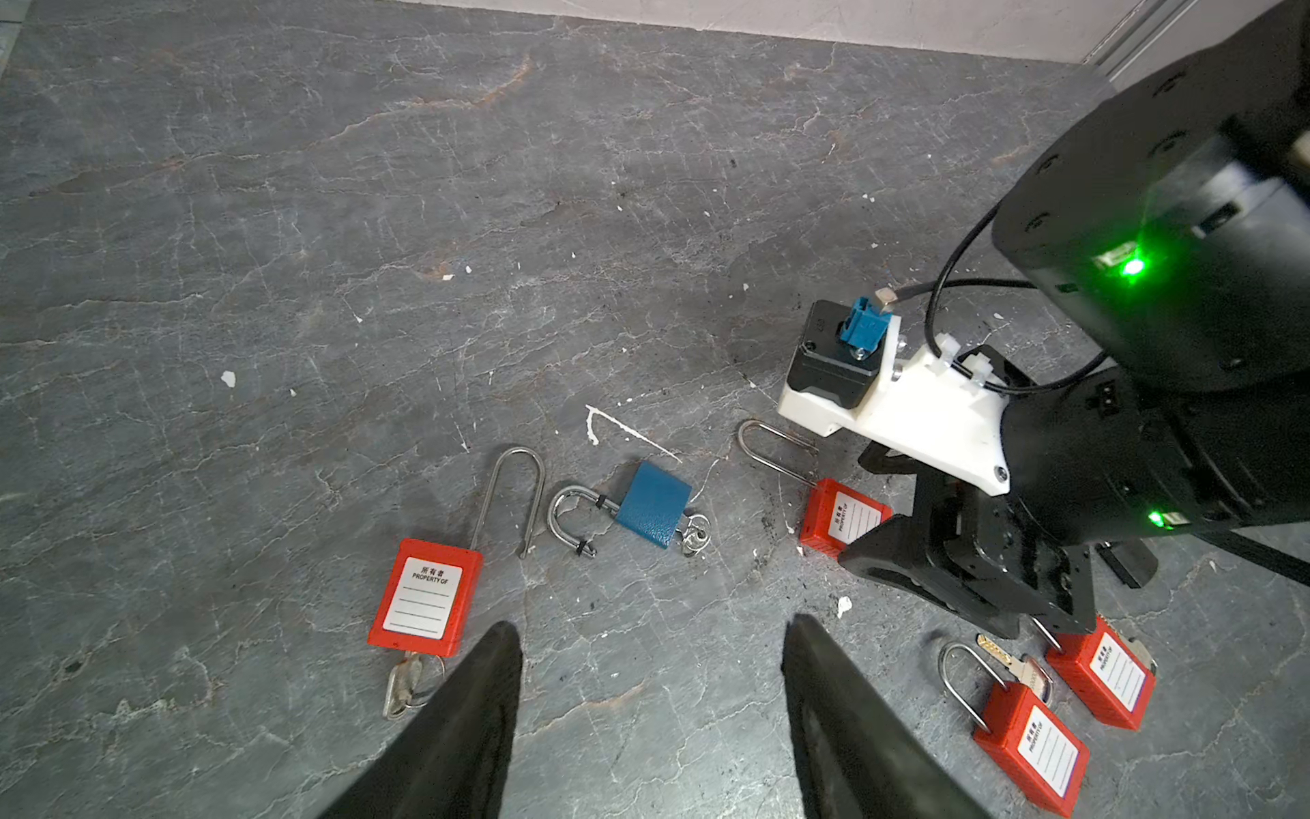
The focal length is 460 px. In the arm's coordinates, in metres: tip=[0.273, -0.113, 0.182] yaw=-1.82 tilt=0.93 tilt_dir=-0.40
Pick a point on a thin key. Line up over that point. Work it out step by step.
Thin key: pixel (1025, 669)
Where the gripper would land: (588, 639)
Offset right in the image ≈ 0.272 m
Offset up in the image ≈ -0.020 m
Image right, in the arm's axes = (cos(yaw), sin(yaw)) = (cos(-1.82), sin(-1.82)) = (-0.247, -0.969)
Image up, in the arm's axes = (-sin(yaw), cos(yaw)) = (0.969, -0.247)
Move = offset right × image right + offset up × image up = 0.272 × (-0.247, -0.969) + (-0.020) × (0.969, -0.247) = (-0.087, -0.259) m
Target = tip + move = (0.273, -0.113) + (-0.087, -0.259) = (0.186, -0.372) m
Distance to move = √((-0.087)² + (-0.259)²) = 0.273 m
Lined up before the move (within 0.02 m)? 0.273 ≥ 0.02, so no
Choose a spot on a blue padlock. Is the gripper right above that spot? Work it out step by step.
Blue padlock: pixel (652, 510)
Where the gripper would land: (588, 639)
Offset right in the image ≈ 0.033 m
Offset up in the image ≈ 0.062 m
Image right, in the arm's axes = (cos(yaw), sin(yaw)) = (cos(-1.82), sin(-1.82)) = (-0.247, -0.969)
Image up, in the arm's axes = (-sin(yaw), cos(yaw)) = (0.969, -0.247)
Move = offset right × image right + offset up × image up = 0.033 × (-0.247, -0.969) + 0.062 × (0.969, -0.247) = (0.052, -0.047) m
Target = tip + move = (0.273, -0.113) + (0.052, -0.047) = (0.325, -0.160) m
Distance to move = √(0.052² + (-0.047)²) = 0.070 m
Lined up (within 0.02 m)? 0.070 ≥ 0.02, so no
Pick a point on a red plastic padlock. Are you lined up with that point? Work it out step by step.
Red plastic padlock: pixel (843, 513)
Where the gripper would land: (588, 639)
Offset right in the image ≈ 0.151 m
Offset up in the image ≈ 0.062 m
Image right, in the arm's axes = (cos(yaw), sin(yaw)) = (cos(-1.82), sin(-1.82)) = (-0.247, -0.969)
Image up, in the arm's axes = (-sin(yaw), cos(yaw)) = (0.969, -0.247)
Move = offset right × image right + offset up × image up = 0.151 × (-0.247, -0.969) + 0.062 × (0.969, -0.247) = (0.023, -0.162) m
Target = tip + move = (0.273, -0.113) + (0.023, -0.162) = (0.296, -0.275) m
Distance to move = √(0.023² + (-0.162)²) = 0.164 m
Lined up (within 0.02 m)? 0.164 ≥ 0.02, so no
